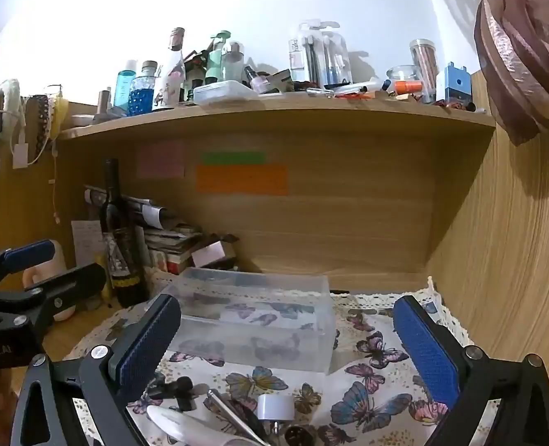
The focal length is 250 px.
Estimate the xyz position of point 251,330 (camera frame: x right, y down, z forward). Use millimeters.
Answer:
(-29, 130, 289)

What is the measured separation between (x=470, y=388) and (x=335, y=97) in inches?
11.84

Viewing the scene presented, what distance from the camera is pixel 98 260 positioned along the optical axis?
1.463ft

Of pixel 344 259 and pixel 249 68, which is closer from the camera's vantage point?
pixel 249 68

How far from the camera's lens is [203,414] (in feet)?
0.72

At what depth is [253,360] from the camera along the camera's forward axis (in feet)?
1.00

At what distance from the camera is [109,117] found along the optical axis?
0.36 meters

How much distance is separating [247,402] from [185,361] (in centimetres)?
11.3

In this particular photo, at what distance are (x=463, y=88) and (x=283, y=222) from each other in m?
0.44

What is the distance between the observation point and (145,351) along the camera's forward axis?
7.2 cm

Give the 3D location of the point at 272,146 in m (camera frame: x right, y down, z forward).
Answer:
(-0.004, -0.157, 0.510)

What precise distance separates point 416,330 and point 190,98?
16.36 inches

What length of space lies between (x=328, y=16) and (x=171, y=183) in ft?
1.79

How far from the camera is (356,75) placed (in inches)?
18.13

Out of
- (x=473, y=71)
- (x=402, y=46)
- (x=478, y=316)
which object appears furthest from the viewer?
(x=402, y=46)

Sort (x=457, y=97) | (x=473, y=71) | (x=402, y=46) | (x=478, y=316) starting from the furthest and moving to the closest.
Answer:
(x=402, y=46) > (x=473, y=71) > (x=457, y=97) > (x=478, y=316)

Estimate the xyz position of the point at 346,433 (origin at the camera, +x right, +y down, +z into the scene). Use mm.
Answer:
(74, 223, 192)

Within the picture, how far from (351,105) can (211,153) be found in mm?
352

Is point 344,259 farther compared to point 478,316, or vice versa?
point 344,259

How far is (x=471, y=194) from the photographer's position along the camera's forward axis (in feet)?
1.02

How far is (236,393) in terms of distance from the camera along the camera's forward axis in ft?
0.84

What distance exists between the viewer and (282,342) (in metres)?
0.29

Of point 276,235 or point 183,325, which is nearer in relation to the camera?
point 183,325
